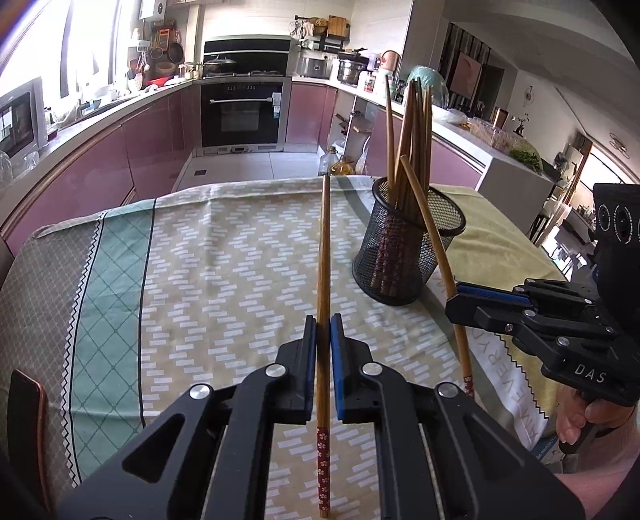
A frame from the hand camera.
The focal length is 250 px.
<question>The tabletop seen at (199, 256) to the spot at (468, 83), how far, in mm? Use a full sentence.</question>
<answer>Measured point to point, the tabletop seen at (199, 256) and the spot at (468, 83) are 4056 mm apart.</answer>
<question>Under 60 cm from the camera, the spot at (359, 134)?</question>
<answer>No</answer>
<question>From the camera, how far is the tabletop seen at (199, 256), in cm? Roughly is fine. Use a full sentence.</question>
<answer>From where the picture was taken, the tabletop seen at (199, 256) is about 24 cm away.</answer>
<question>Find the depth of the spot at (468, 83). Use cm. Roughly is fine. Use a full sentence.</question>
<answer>The z-distance from the camera to the spot at (468, 83) is 241 cm.</answer>
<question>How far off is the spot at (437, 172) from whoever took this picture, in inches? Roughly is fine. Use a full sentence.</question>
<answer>The spot at (437, 172) appears at a camera distance of 33 in.</answer>
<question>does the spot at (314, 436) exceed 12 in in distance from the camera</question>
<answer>No</answer>
